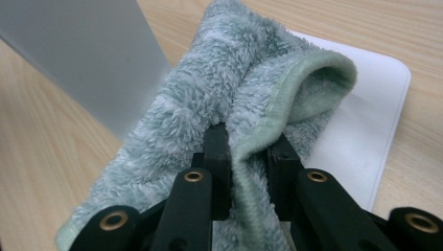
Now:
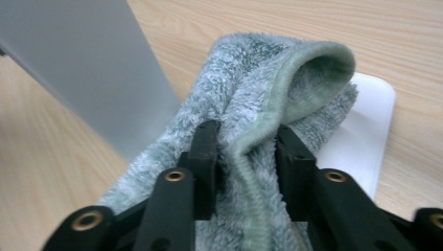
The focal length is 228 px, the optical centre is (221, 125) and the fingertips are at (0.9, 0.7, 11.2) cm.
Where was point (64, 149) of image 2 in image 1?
[58, 127]
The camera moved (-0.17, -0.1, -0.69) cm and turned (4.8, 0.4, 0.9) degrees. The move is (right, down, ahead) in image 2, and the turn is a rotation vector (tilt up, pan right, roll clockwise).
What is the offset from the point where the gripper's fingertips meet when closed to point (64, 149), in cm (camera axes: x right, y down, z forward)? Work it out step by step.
Match in image 1: (58, 127)
Lens distortion: small
With the camera's turn undone = (58, 127) rotated by (-4.8, -0.4, -0.9) degrees = (55, 149)
Shift in x = 55 − 64 = -9 px, too small to triangulate
Estimated depth ≈ 19.1 cm
Right of the camera = (x − centre x) × depth / focal length = (64 − 221) × 19.1 / 228 = -13.2 cm
Down from the camera = (y − centre y) × depth / focal length = (149 − 125) × 19.1 / 228 = 2.0 cm
Offset = (right, down, depth) − fingertips = (-13.2, 2.0, 19.1) − (0.9, 0.7, 11.2) = (-14.1, 1.3, 7.9) cm
Between the fingers? no
